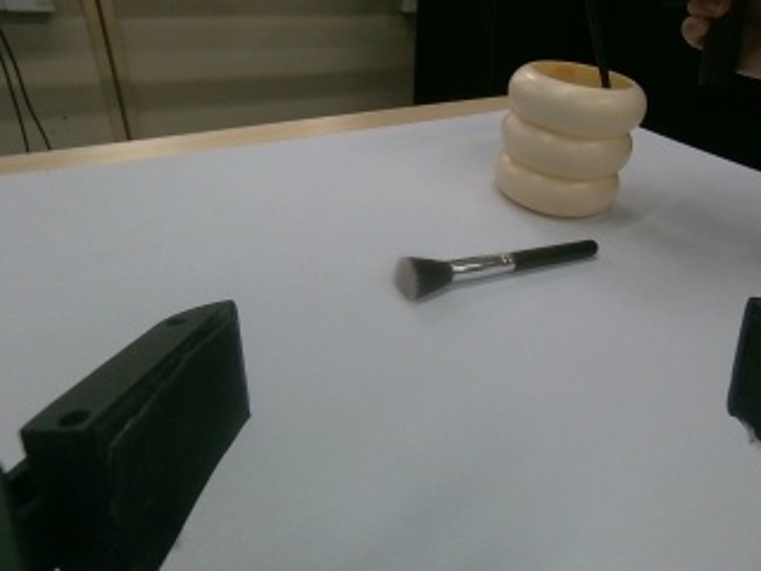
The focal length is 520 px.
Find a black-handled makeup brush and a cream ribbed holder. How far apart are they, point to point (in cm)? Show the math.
Black-handled makeup brush: at (426, 277), depth ~ 29.1 cm
Cream ribbed holder: at (569, 124), depth ~ 35.9 cm
Gap in the image plane ~ 14.5 cm
Depth gap = 35.9 - 29.1 = 6.8 cm
Straight-line distance = sqrt(gap in the image plane**2 + depth gap**2) = sqrt(14.5**2 + 6.8**2) = 16.0 cm
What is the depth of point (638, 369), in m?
0.269
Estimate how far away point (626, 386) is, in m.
0.258
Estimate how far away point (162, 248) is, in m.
0.307
